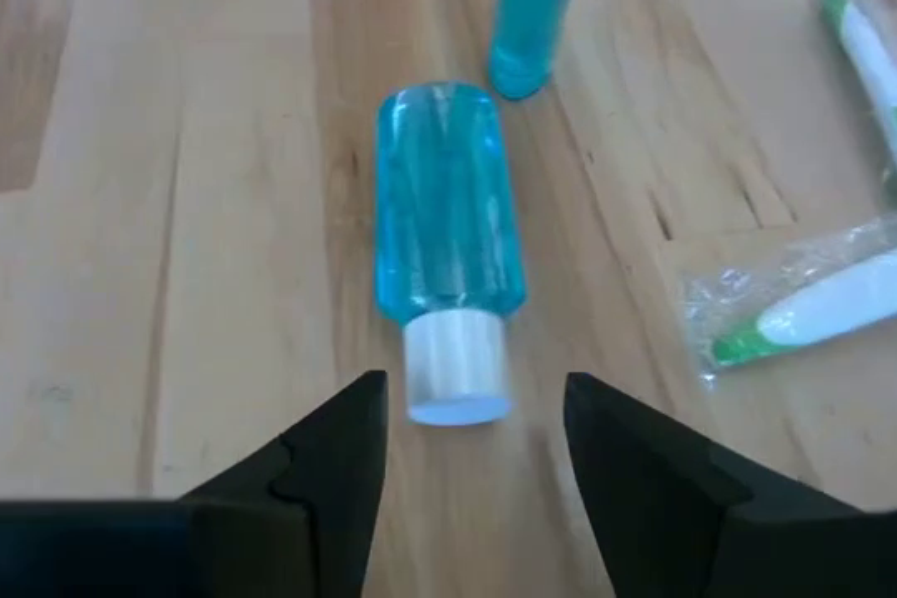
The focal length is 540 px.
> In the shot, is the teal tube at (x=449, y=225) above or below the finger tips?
Above.
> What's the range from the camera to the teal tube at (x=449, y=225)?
0.125 m.
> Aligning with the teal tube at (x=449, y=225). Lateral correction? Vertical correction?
Left: 0.005 m / up: 0.028 m.
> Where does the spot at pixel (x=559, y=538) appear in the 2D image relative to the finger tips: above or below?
Below.
